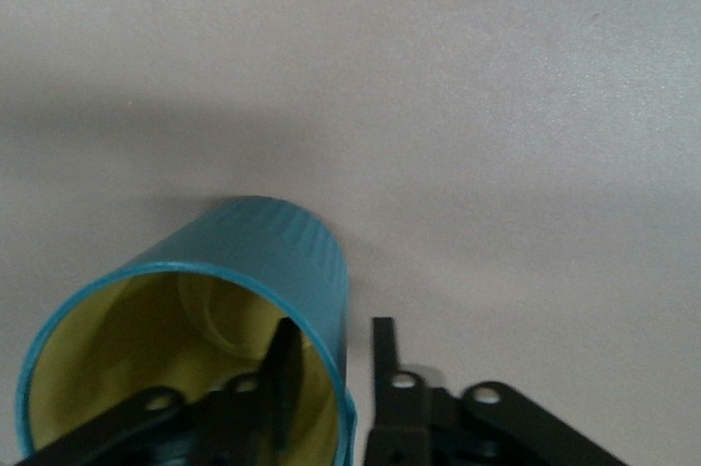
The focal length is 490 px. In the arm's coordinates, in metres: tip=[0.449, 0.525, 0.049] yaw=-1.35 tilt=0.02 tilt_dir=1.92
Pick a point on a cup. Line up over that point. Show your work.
Cup: at (263, 242)
Spot straight below the gripper: (336, 343)
Offset right in the picture ≈ -0.021 m
Offset up in the picture ≈ 0.039 m
Picture right, in the arm's axes = (cos(yaw), sin(yaw)) = (cos(-1.35), sin(-1.35)) = (0.219, -0.976)
Picture up, in the arm's axes = (-sin(yaw), cos(yaw)) = (0.976, 0.219)
Move = offset right * picture right + offset up * picture up = -0.021 * (0.219, -0.976) + 0.039 * (0.976, 0.219) = (0.033, 0.029) m
Goal = tip + move = (0.449, 0.525) + (0.033, 0.029) = (0.482, 0.554) m
Distance to move = sqrt(0.033^2 + 0.029^2) = 0.044 m
Already lined up (within 0.02 m)? 0.044 >= 0.02, so no
